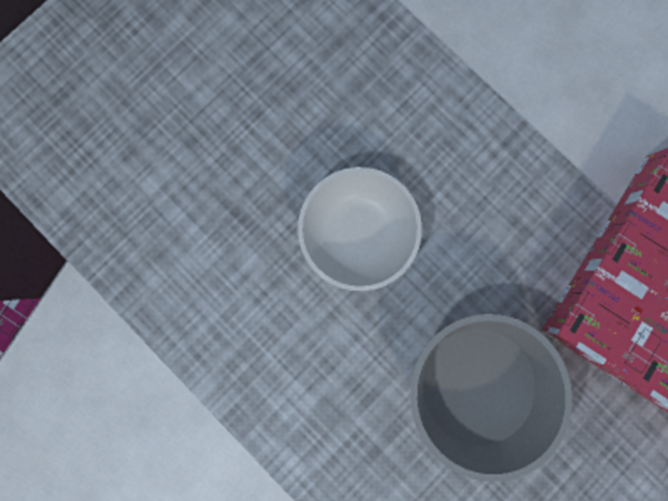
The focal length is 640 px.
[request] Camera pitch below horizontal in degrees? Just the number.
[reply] 87
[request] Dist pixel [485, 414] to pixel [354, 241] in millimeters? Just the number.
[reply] 143
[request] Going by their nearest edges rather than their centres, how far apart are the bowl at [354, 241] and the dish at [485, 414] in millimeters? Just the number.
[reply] 43
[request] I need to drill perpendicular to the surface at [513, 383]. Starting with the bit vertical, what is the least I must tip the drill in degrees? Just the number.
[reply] 0
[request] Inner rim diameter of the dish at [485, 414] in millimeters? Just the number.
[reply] 90
